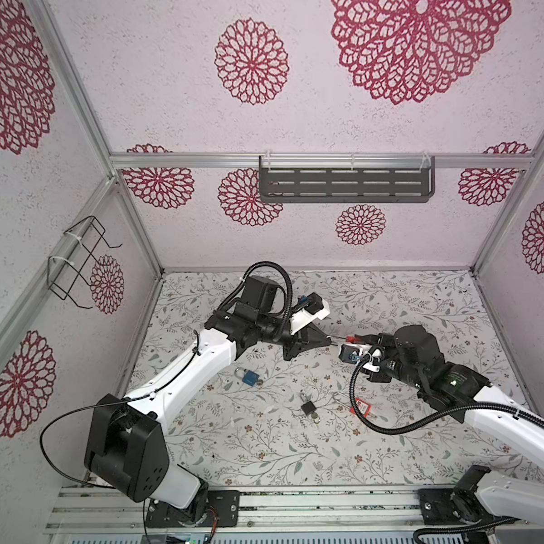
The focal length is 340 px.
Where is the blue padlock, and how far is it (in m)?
(250, 378), 0.957 m
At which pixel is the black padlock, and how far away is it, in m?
(308, 406), 0.907 m
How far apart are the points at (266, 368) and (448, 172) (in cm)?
79.1
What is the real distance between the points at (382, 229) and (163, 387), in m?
0.912
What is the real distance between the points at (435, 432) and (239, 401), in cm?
52.3
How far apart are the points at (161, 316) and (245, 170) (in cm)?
53.8
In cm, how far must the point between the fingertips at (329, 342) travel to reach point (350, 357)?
11.5
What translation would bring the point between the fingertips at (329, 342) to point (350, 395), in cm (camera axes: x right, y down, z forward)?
2.9, 8.5, -12.3
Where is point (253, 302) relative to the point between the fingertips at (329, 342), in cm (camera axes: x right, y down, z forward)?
-15.2, -8.8, -11.4
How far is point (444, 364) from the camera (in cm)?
59.5
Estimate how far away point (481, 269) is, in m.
1.256
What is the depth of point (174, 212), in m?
1.086
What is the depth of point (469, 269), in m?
1.272
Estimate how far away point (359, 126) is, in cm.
89.2
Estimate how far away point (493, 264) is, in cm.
121.6
